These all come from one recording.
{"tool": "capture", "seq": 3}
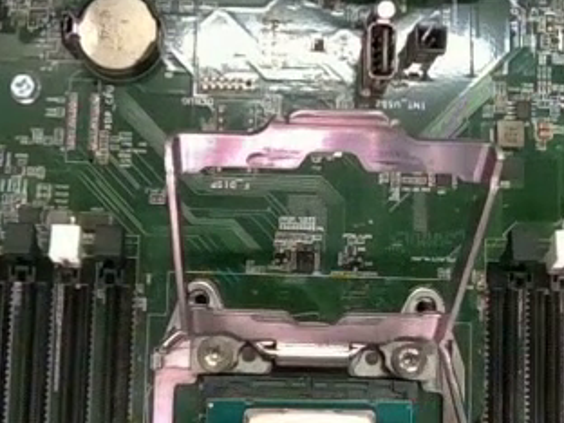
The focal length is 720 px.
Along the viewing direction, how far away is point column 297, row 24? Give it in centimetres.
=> 19 centimeters
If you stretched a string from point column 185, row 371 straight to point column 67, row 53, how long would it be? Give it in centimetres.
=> 9 centimeters
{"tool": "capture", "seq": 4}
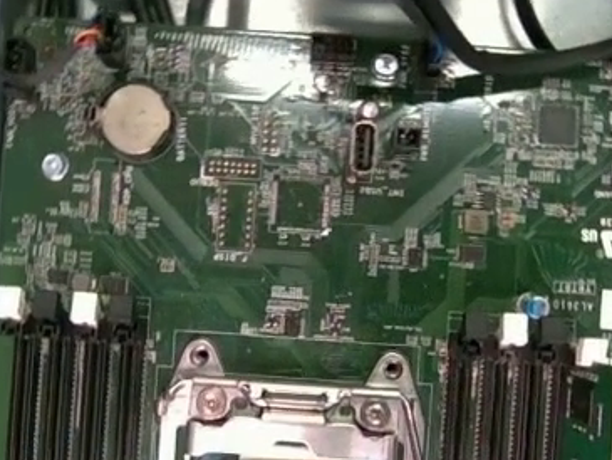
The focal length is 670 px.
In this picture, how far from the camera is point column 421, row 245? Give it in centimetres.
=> 19 centimeters
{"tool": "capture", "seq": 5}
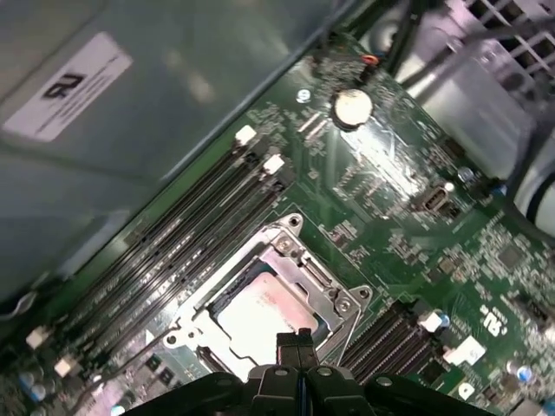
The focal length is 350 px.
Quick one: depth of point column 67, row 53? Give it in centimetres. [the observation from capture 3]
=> 18 centimeters
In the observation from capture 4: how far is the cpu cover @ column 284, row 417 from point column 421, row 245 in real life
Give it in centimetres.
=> 6 centimeters
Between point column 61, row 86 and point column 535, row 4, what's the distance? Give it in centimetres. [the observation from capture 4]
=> 15 centimeters
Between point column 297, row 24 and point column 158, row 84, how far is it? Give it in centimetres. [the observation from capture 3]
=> 4 centimeters
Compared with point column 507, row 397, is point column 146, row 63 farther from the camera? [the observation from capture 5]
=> Nope
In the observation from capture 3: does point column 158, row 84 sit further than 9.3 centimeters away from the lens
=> Yep
